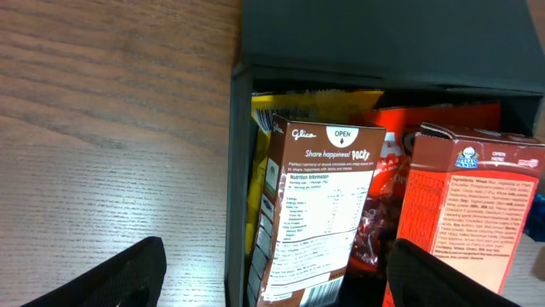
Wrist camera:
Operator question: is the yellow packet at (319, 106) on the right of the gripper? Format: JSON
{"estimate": true}

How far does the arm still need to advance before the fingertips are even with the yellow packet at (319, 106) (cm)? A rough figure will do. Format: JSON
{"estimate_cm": 13}

